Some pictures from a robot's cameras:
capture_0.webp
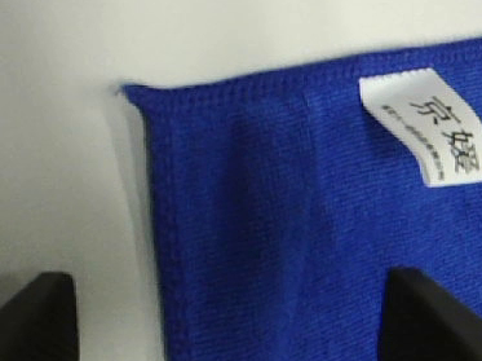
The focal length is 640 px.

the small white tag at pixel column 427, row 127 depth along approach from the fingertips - 1.4 in.
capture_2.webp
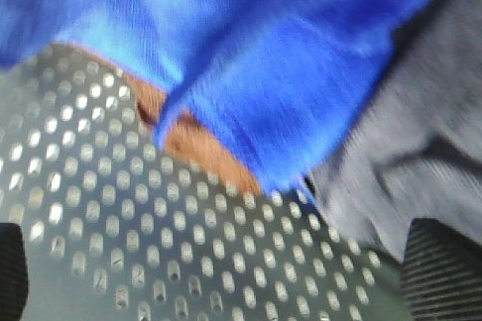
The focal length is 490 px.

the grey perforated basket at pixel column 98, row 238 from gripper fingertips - 3.3 in.
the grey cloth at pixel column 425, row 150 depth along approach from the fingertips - 2.1 in.
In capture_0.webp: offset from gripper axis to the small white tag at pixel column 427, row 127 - 1.9 in to the right / 1.0 in up.
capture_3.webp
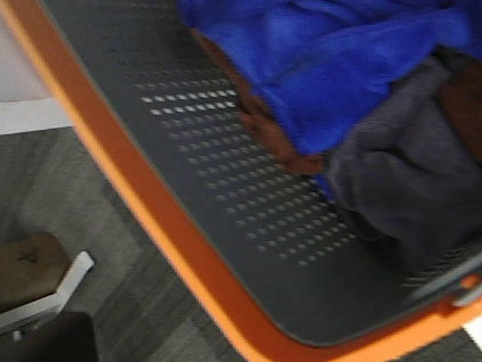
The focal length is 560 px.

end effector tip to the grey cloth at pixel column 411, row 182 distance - 9.7 in.
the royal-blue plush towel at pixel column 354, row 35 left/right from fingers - 1.0 in to the right.
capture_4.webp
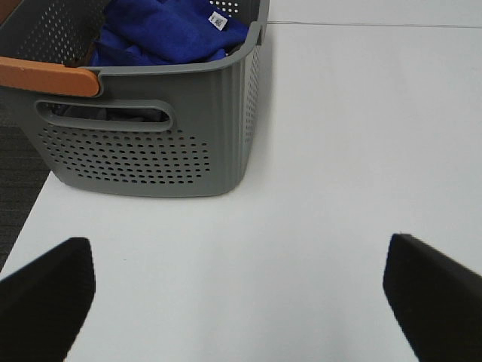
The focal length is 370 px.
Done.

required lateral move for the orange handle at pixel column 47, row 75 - Left.
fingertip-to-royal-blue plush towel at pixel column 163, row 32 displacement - 3.7 in to the left / 2.4 in up / 16.2 in forward.
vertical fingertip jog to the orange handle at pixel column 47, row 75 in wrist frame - 1.3 in up.
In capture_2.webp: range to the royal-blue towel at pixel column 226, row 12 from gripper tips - 3.3 in.
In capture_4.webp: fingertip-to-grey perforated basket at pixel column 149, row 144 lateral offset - 3.2 in to the left.
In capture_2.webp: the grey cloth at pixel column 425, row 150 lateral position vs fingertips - 2.9 in to the right.
